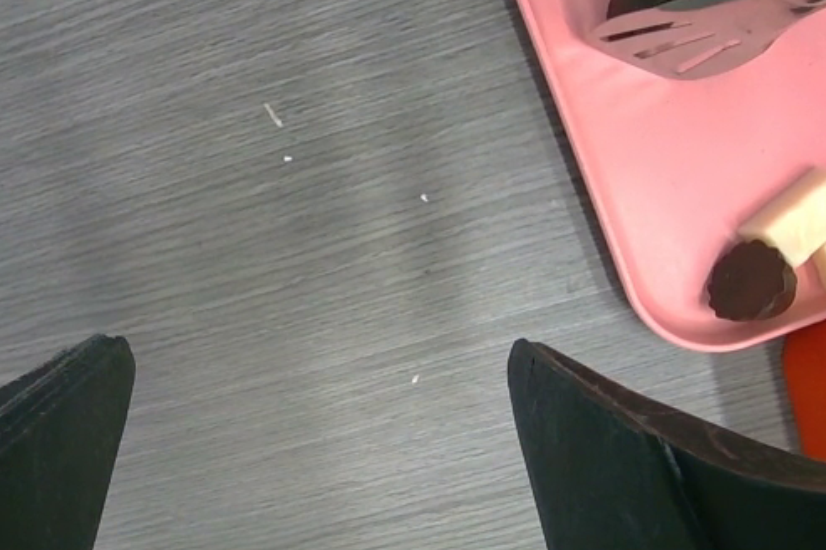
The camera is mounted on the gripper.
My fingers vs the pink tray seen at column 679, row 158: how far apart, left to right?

About 134 millimeters to the right.

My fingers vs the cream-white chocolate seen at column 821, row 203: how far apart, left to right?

About 176 millimeters to the right.

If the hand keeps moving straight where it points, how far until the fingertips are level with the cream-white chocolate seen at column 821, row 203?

82 millimeters or so.

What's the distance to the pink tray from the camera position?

Roughly 244 millimeters.

